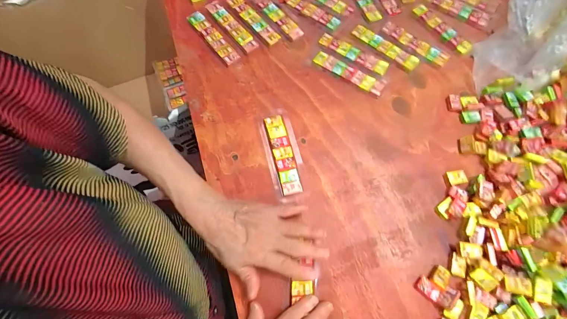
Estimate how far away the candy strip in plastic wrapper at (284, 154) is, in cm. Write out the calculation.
Opposite edges: (273, 114), (292, 195)
Real span ≈ 11.9 cm
Span in pixels = √((292 − 273)² + (195 − 114)²) = 83 px
Focal length ≈ 270 px
Depth = focal length × real span ÷ span in pixels = 270 × 11.9 ÷ 83 = 38.7 cm
